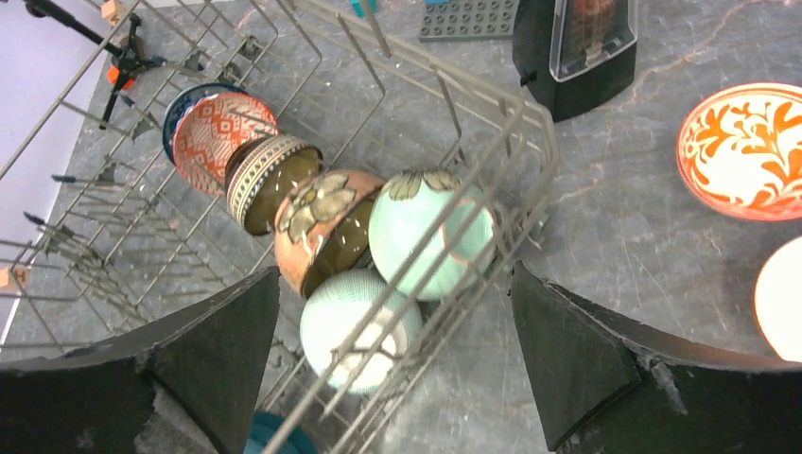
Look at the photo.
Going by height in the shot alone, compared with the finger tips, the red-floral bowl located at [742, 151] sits higher.
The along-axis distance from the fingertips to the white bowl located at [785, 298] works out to 6 cm.
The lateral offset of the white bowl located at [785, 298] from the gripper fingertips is 28 cm to the right.
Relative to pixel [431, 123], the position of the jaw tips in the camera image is lower.
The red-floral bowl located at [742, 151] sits 38 cm from the gripper's fingertips.
